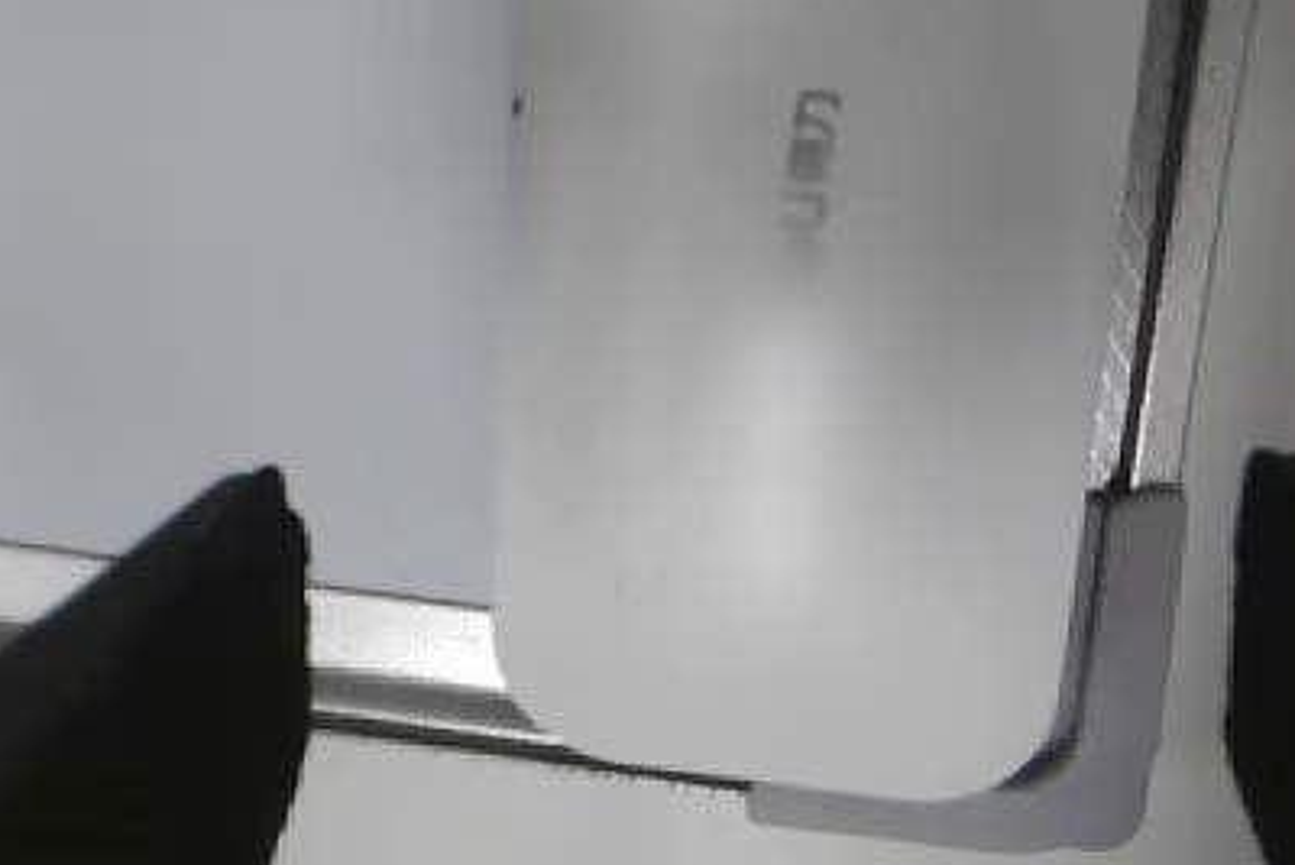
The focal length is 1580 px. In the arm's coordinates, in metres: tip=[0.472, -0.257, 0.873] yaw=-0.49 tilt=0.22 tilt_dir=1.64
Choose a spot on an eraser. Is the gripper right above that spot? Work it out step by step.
Eraser: pixel (817, 134)
Where the gripper would land: (807, 361)
Error right in the image: about 0.001 m
Error up in the image: about 0.024 m
Image right, in the arm's axes = (cos(yaw), sin(yaw)) = (cos(-0.49), sin(-0.49)) = (0.882, -0.471)
Image up, in the arm's axes = (-sin(yaw), cos(yaw)) = (0.471, 0.882)
Move = error right * image right + error up * image up = 0.001 * (0.882, -0.471) + 0.024 * (0.471, 0.882) = (0.012, 0.021) m
Target = tip + move = (0.472, -0.257) + (0.012, 0.021) = (0.484, -0.236) m
Distance to move = sqrt(0.012^2 + 0.021^2) = 0.024 m
Lined up (within 0.02 m)? 0.024 >= 0.02, so no
